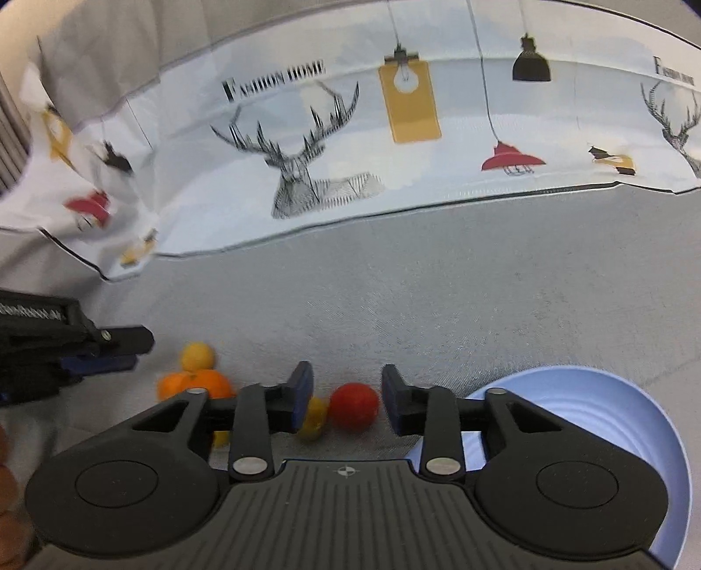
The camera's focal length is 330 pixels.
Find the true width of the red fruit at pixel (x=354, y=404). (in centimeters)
3.0 cm

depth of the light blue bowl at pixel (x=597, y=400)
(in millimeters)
149 mm

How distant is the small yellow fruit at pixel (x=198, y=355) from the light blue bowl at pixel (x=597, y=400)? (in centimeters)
27.8 cm

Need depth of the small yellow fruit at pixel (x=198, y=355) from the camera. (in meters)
0.230 m

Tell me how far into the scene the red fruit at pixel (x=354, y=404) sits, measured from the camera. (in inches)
7.5 in

